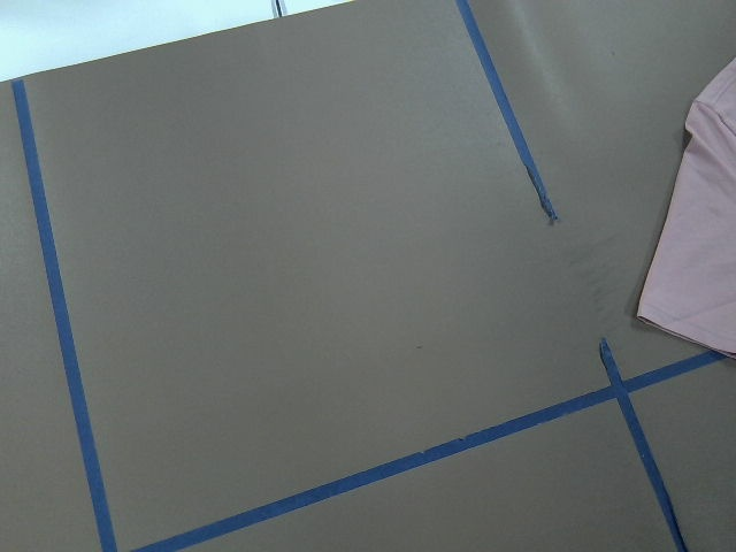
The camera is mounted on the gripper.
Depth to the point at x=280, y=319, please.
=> 42.5 cm.
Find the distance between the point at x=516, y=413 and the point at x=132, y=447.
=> 29.3 cm.
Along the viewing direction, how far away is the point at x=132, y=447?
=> 39.6 cm.
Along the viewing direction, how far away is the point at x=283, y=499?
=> 39.5 cm.
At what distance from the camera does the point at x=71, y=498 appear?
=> 38.5 cm.
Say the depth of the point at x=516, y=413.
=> 42.1 cm.
